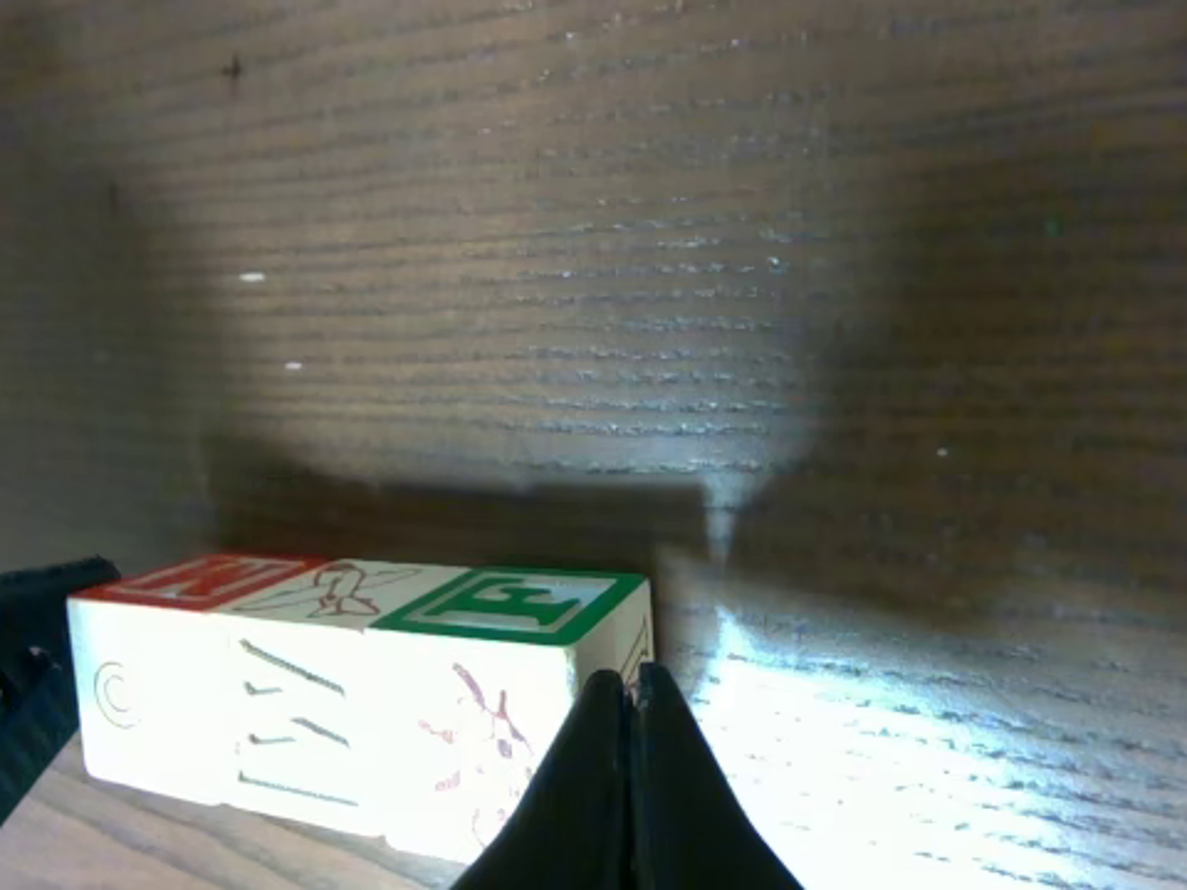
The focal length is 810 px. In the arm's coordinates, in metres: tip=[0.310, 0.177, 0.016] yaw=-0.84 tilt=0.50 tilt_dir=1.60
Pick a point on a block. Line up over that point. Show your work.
Block: at (337, 693)
Where the gripper would land: (676, 659)
Gap right in the image ≈ -0.036 m
Gap up in the image ≈ 0.000 m
Image right, in the arm's axes = (cos(yaw), sin(yaw)) = (cos(-0.84), sin(-0.84)) = (0.667, -0.745)
Image up, in the arm's axes = (-sin(yaw), cos(yaw)) = (0.745, 0.667)
Move = gap right × image right + gap up × image up = -0.036 × (0.667, -0.745) + 0.000 × (0.745, 0.667) = (-0.024, 0.027) m
Goal = tip + move = (0.310, 0.177) + (-0.024, 0.027) = (0.286, 0.204) m
Length of the move = √((-0.024)² + 0.027²) = 0.036 m
Lined up before moving (within 0.02 m)? 0.036 ≥ 0.02, so no
